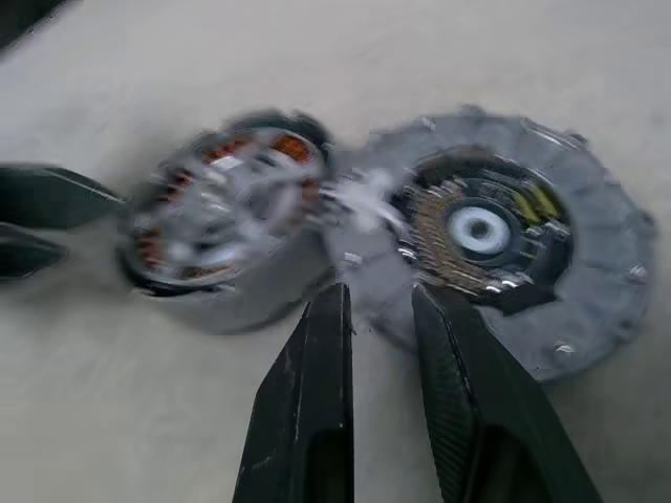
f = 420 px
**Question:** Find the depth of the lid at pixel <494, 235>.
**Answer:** approximately 4.6 in

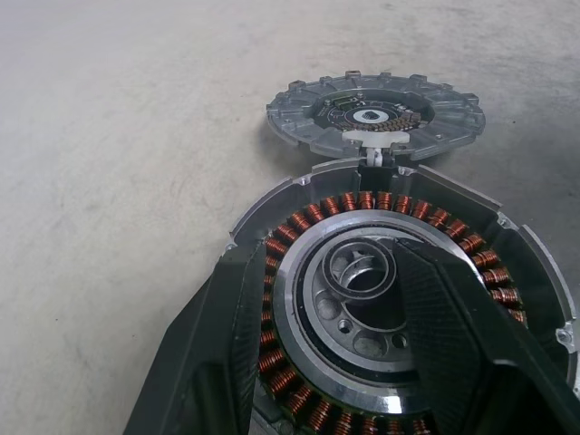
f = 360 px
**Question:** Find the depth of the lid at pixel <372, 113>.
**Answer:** approximately 6.1 in

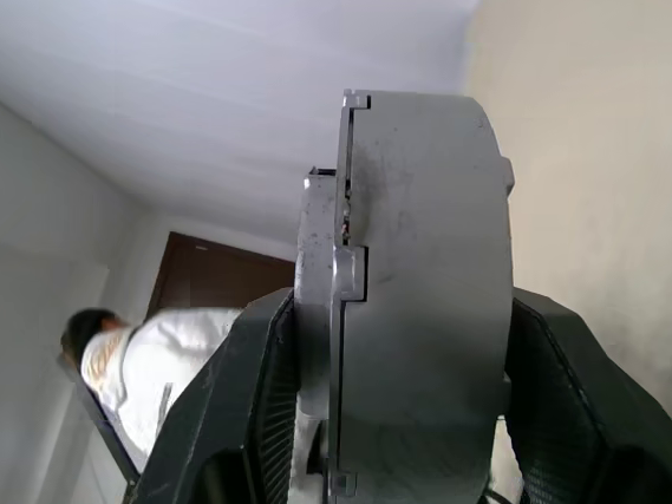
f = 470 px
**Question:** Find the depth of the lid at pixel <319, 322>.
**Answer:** approximately 3.4 in

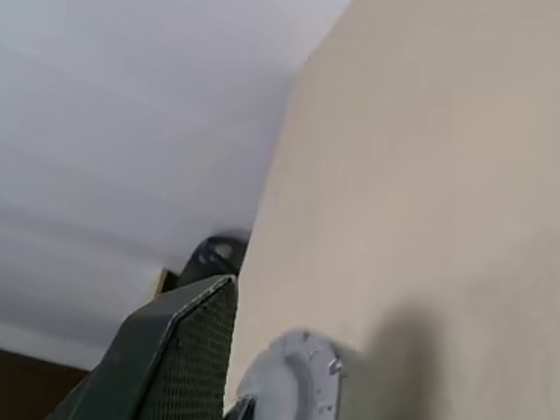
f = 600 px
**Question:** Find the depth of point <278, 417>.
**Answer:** approximately 9.8 in

